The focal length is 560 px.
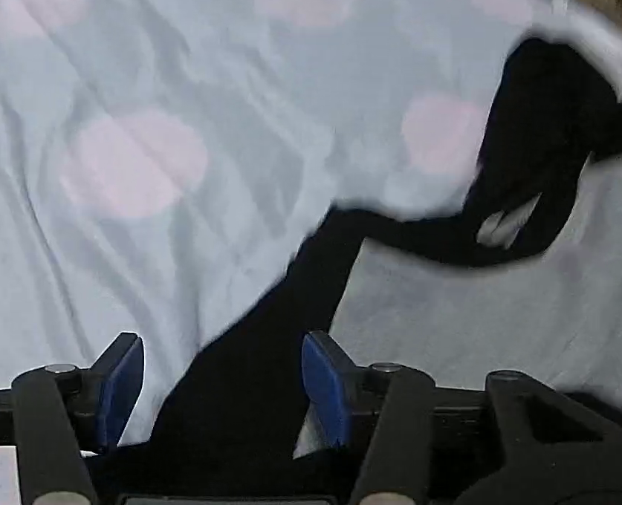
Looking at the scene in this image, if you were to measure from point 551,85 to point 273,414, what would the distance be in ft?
0.890

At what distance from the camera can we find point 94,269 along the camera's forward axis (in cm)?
21.4

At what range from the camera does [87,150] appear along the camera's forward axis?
246 millimetres

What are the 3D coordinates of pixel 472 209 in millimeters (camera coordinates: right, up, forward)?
(81, 20, 266)

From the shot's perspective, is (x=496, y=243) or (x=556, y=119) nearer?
(x=496, y=243)

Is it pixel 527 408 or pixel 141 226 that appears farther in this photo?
pixel 141 226

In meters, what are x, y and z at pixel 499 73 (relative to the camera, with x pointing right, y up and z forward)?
(0.129, 0.116, 0.341)

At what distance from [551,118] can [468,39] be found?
9.1 centimetres

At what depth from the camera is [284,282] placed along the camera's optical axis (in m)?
0.224

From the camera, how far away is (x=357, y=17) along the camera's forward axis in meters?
0.346

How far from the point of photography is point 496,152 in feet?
0.950

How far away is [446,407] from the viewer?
9.4cm

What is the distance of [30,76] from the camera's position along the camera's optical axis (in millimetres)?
264

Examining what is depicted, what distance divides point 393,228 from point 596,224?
0.123 metres

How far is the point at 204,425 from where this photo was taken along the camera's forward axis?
0.596ft

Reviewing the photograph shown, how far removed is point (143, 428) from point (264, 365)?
0.049 m

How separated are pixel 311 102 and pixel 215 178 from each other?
0.251 feet

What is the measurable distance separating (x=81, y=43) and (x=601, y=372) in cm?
32.8

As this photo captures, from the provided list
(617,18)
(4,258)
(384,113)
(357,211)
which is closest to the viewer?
(4,258)

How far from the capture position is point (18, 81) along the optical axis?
0.261 m

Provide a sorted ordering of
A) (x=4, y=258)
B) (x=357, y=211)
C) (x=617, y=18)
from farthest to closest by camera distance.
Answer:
(x=617, y=18) > (x=357, y=211) > (x=4, y=258)

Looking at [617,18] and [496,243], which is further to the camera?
[617,18]

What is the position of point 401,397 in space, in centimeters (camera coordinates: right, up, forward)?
(1.6, -2.5, 9.4)
